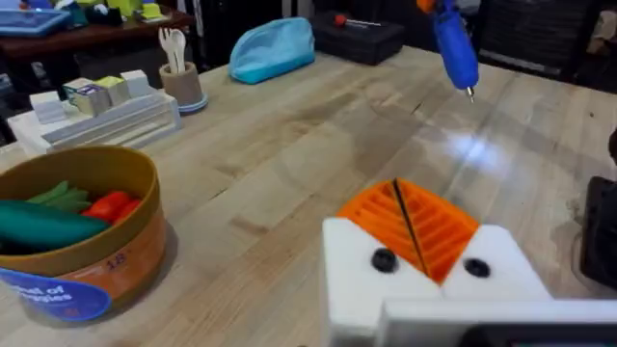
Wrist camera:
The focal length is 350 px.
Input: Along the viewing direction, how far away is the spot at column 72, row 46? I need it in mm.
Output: Depth: 1229 millimetres.
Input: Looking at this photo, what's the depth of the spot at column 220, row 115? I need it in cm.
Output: I'd estimate 59.8 centimetres.
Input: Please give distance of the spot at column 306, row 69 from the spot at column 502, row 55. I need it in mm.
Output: The distance is about 1208 millimetres.
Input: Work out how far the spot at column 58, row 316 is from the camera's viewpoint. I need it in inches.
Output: I'd estimate 11.2 inches.
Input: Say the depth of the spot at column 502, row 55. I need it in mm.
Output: The depth is 1556 millimetres.
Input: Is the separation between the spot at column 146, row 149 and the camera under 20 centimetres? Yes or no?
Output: no
